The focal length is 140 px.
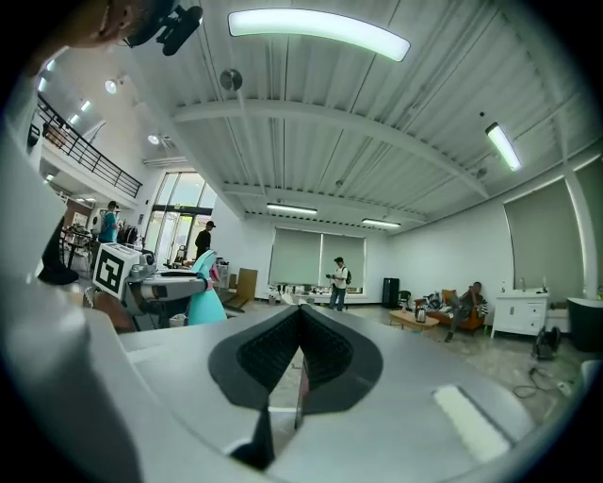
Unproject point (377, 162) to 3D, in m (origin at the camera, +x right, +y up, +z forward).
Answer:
(1.181, 1.175, 1.949)

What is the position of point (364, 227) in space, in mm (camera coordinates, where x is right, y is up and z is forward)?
(2382, 369, 5235)

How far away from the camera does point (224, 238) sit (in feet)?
15.40

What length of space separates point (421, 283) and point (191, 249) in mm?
8013

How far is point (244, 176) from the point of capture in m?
2.74

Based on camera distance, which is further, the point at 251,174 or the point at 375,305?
the point at 375,305

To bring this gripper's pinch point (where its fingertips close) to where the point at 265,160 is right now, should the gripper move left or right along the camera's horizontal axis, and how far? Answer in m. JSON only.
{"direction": "left", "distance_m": 0.624}

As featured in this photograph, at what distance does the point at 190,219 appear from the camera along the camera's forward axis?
16.415ft

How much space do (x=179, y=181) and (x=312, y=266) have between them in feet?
23.27

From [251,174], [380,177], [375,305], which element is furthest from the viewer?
[375,305]

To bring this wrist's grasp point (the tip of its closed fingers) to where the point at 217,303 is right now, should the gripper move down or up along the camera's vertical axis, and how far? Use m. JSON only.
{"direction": "down", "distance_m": 0.060}

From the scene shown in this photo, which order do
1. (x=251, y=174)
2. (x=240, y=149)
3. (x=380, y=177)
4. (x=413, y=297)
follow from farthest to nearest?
(x=413, y=297) → (x=251, y=174) → (x=380, y=177) → (x=240, y=149)

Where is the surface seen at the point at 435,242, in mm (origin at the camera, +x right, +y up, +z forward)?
(3744, -155, 3143)

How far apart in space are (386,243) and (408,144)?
457.8cm

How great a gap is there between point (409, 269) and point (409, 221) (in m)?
1.56

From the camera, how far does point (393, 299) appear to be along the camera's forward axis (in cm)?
412.9

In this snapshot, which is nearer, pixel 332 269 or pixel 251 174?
pixel 251 174

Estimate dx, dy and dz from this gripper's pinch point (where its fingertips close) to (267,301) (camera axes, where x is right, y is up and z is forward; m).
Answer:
(-1.170, -2.090, 4.367)

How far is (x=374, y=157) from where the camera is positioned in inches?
73.69

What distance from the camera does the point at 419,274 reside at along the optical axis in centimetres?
353.0

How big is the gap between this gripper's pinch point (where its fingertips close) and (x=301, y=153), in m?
2.33

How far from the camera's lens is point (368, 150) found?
177.5 cm

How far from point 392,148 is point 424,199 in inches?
74.93

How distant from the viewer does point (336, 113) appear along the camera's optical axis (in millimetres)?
1232

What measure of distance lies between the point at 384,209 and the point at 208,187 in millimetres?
6556

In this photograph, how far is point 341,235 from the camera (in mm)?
5202

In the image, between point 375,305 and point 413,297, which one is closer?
point 413,297
